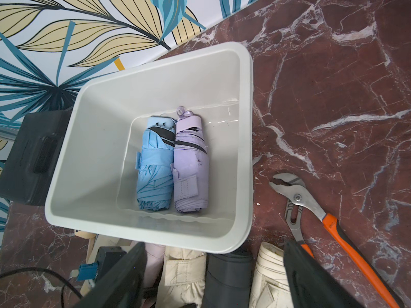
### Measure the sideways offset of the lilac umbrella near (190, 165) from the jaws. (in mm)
My estimate is 44 mm to the left.

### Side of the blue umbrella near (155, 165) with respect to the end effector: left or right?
Left, that's it.

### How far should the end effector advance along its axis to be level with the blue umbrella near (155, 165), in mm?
About 207 mm, forward only.

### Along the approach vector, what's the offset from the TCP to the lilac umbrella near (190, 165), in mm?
That'd be 191 mm.

